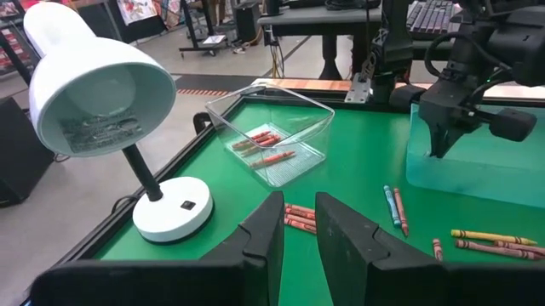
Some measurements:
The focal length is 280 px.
Is pixel (338, 291) farther from the camera than pixel (7, 215), or is it the other way around? Pixel (7, 215).
Could you estimate how far pixel (350, 263) is from the camera? 0.069m.
For this image, determine the depth of pixel (231, 66). 3.554m.
What is the depth value of pixel (19, 110)? 2.044m.
